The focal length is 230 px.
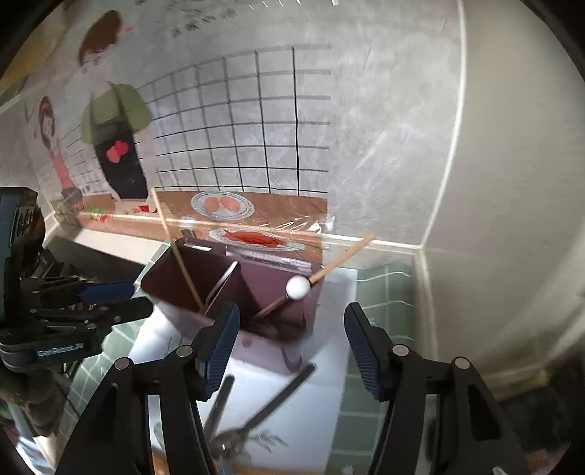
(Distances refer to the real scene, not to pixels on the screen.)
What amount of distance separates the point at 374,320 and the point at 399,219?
0.455ft

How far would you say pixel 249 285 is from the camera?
0.254 meters

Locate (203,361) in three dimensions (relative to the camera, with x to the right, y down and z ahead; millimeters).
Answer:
(-31, 40, 68)

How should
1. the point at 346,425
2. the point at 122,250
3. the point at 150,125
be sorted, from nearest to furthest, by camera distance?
the point at 346,425, the point at 150,125, the point at 122,250

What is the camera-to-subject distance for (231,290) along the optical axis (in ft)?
0.788

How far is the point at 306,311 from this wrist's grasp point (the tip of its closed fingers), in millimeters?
60

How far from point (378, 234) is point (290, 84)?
22.9cm

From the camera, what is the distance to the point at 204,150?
0.908 feet

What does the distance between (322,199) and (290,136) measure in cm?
9.3

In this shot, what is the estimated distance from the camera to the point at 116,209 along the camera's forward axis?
423mm

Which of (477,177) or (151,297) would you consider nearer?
(477,177)

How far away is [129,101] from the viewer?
22.9 centimetres

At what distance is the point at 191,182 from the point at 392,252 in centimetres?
32.4

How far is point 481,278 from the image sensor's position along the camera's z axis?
0.137 meters

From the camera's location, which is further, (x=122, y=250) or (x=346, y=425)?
(x=122, y=250)

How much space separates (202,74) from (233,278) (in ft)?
0.830

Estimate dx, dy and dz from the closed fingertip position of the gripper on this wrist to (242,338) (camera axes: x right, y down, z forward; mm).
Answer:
(-44, 42, 53)

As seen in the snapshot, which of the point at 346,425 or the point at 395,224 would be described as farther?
the point at 395,224

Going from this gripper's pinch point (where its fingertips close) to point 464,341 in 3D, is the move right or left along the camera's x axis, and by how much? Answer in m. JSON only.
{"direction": "right", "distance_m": 0.150}

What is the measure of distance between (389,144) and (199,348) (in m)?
0.255

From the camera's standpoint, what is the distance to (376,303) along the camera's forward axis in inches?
11.22

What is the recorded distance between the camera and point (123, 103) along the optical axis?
0.232m

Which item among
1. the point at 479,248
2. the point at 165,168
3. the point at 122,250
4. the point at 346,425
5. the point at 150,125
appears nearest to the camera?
the point at 479,248

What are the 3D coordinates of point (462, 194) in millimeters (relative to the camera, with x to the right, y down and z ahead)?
(178, -56, 181)

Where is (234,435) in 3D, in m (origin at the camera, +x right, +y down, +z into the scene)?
(-0.064, 0.208, 0.179)

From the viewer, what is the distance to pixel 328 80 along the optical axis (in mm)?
185

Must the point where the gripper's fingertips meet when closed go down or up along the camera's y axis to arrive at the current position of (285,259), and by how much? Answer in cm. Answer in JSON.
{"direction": "up", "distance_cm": 2.5}
